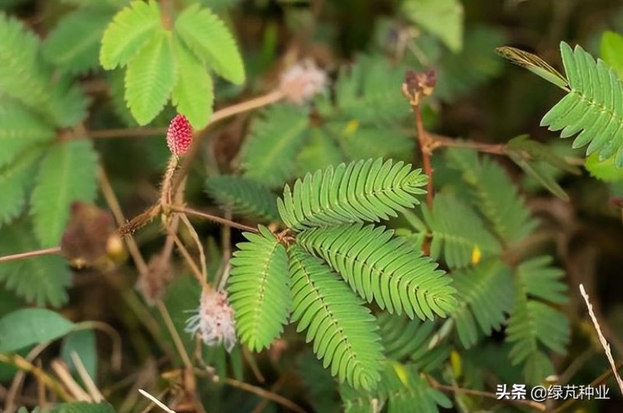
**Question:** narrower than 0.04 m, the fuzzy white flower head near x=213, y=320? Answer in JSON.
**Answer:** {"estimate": true}

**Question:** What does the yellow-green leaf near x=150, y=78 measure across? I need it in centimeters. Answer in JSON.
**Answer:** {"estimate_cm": 2}

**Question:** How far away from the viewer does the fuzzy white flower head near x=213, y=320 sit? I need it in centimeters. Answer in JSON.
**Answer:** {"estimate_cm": 39}

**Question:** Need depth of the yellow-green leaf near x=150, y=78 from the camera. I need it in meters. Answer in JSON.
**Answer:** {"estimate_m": 0.39}

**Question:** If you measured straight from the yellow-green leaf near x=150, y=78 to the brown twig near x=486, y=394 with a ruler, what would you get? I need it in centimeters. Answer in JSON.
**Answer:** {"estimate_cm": 17}

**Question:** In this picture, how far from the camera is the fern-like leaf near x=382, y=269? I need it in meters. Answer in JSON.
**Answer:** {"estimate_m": 0.35}

